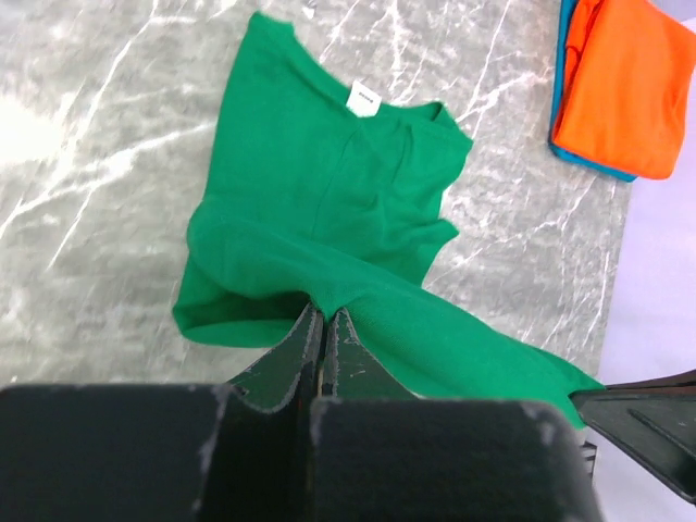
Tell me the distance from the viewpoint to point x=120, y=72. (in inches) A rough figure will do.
Approximately 11 in.
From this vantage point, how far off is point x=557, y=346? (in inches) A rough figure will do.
Roughly 24 in from the viewpoint.
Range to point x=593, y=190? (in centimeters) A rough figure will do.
I'd estimate 61 cm.
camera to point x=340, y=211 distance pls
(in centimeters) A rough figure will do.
Looks like 36 cm.
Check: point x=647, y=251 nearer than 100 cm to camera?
Yep
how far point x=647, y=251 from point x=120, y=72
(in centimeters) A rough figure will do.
The distance is about 74 cm.
